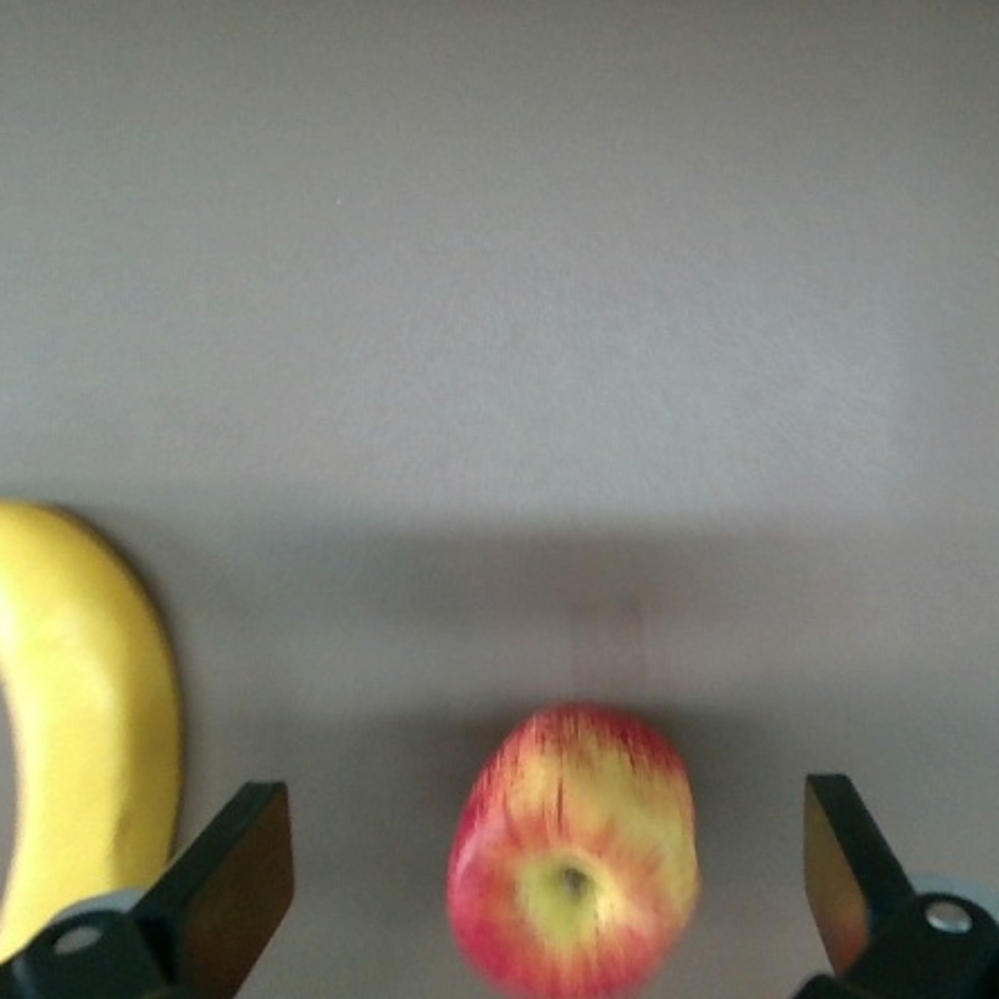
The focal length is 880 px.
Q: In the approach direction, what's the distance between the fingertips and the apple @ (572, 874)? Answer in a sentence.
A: The apple @ (572, 874) lies ahead of the gripper tips, along the gripper axis, by 2.6 inches.
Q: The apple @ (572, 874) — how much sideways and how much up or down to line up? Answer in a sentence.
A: Relative to where the gripper currently aims, the apple @ (572, 874) lies 0.0 inches right and 2.1 inches down.
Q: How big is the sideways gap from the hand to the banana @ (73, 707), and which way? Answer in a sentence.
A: The side offset from the fingertips to the banana @ (73, 707) works out to 5.6 inches left.
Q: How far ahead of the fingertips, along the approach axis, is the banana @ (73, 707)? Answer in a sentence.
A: Counting only the direction the gripper points, the banana @ (73, 707) is ahead of the jaw tips by 3.2 inches.
